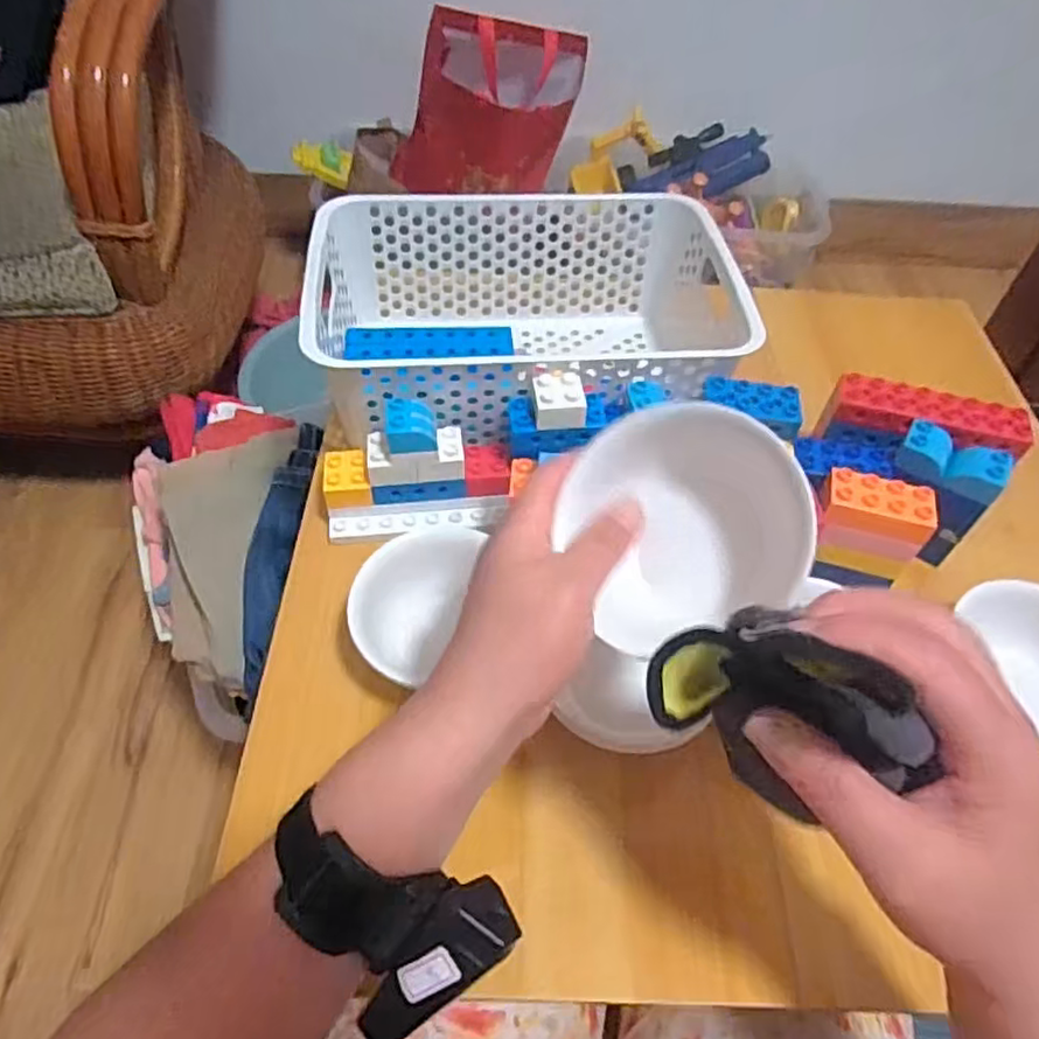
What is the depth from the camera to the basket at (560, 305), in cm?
57.5
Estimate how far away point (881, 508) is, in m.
0.46
